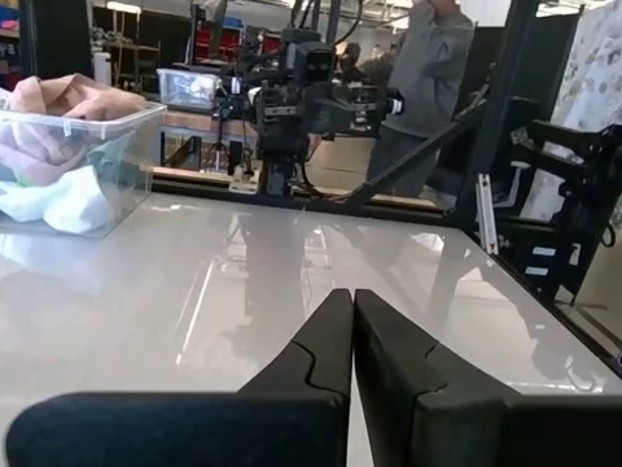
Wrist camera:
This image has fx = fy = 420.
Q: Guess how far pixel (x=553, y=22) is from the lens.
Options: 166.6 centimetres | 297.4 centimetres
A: 297.4 centimetres
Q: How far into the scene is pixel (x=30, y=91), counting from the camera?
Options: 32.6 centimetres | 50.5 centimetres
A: 50.5 centimetres
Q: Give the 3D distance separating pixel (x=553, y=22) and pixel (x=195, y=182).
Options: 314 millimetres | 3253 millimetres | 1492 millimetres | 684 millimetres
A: 3253 millimetres
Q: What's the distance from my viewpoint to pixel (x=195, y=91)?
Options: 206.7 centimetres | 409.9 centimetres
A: 206.7 centimetres
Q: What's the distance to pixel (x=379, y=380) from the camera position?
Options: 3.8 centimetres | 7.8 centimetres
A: 7.8 centimetres
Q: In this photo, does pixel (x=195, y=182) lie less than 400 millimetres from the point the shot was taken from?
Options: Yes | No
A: No
